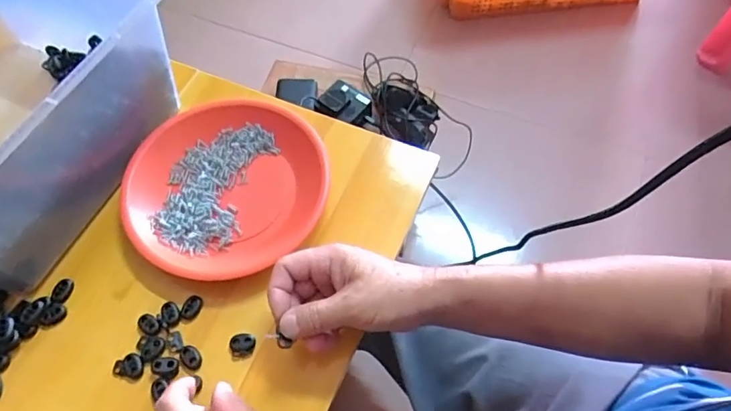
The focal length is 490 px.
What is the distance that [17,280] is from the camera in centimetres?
42.0

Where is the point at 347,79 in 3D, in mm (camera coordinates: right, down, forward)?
(-33, -231, 901)

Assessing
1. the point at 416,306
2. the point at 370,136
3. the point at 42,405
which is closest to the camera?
the point at 416,306

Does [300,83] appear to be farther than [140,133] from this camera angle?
Yes

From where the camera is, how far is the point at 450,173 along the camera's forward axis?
1006 millimetres

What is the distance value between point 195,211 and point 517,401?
37.5cm

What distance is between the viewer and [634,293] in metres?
0.377

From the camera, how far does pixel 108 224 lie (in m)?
0.470

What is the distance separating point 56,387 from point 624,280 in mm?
472

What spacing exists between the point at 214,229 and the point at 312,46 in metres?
1.483

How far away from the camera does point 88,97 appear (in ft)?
1.381

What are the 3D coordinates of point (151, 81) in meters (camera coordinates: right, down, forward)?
(-0.214, -0.123, 0.489)

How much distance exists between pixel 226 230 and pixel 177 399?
165 mm

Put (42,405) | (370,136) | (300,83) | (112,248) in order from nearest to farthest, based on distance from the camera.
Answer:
(42,405) → (112,248) → (370,136) → (300,83)

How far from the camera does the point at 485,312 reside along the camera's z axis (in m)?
0.386

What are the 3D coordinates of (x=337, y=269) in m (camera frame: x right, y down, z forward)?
(-0.022, 0.050, 0.383)

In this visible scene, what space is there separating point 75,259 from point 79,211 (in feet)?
0.145

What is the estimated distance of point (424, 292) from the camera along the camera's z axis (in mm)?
372

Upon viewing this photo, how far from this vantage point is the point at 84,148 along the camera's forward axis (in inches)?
17.13

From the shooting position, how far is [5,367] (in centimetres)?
41.6

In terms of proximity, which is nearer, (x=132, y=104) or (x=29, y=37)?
(x=132, y=104)

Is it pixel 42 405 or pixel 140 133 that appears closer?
pixel 42 405

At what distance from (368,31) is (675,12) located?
3.074 ft
